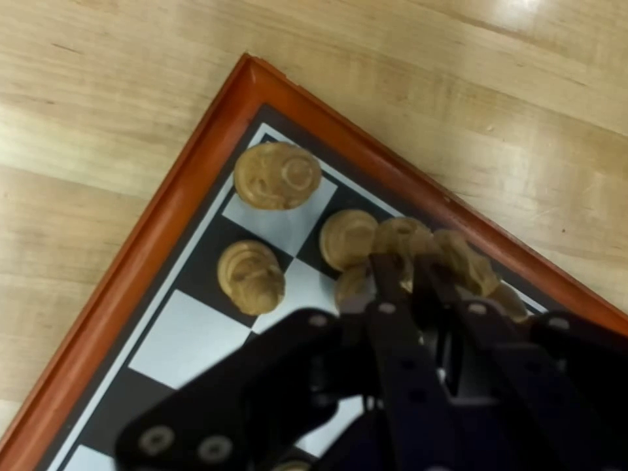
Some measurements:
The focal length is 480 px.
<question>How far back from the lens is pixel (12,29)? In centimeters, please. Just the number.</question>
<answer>21</answer>
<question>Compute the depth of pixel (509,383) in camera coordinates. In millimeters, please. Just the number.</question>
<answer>91</answer>
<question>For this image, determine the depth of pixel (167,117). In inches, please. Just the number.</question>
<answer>9</answer>
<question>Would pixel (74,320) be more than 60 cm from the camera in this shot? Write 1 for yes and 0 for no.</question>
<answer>0</answer>
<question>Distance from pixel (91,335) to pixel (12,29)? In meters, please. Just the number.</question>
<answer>0.14</answer>
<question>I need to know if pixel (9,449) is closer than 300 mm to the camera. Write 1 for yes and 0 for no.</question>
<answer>1</answer>
